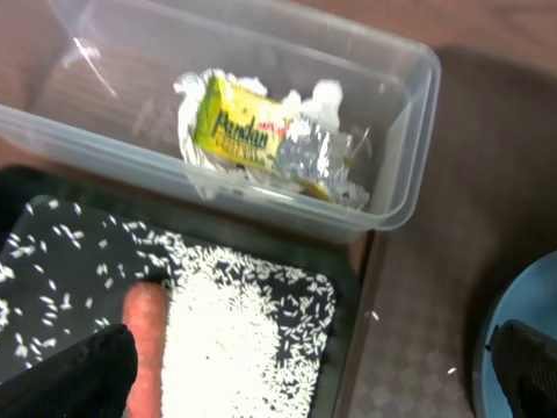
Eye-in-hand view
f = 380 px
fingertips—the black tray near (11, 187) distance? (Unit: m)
0.279 m
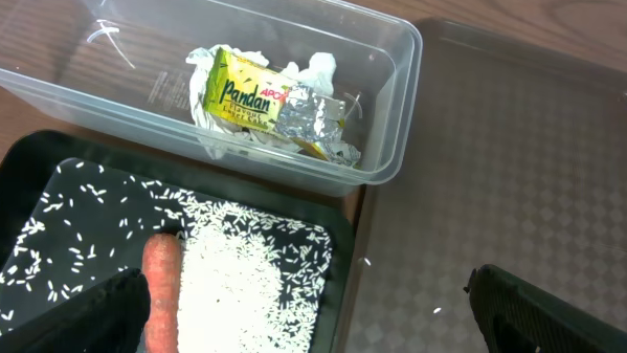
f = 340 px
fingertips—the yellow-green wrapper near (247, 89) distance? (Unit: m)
0.213 m
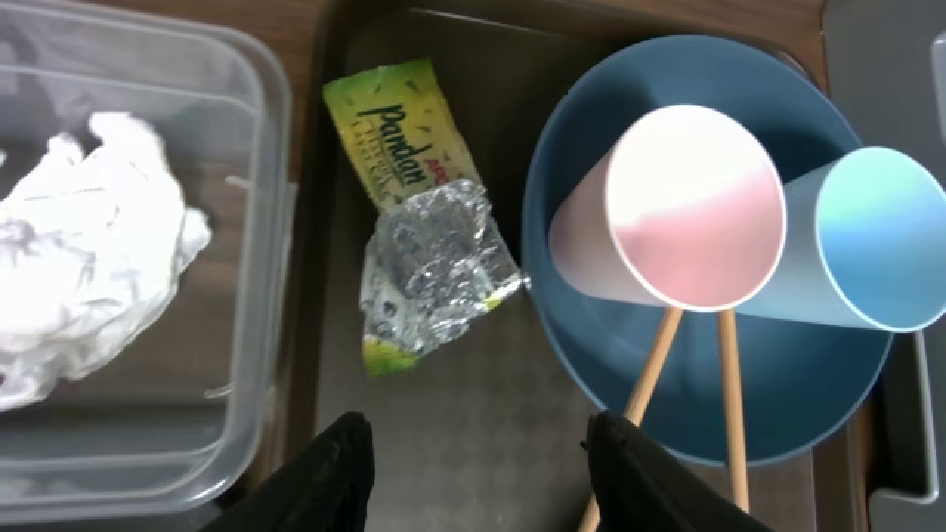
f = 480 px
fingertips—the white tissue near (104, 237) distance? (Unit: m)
0.180 m
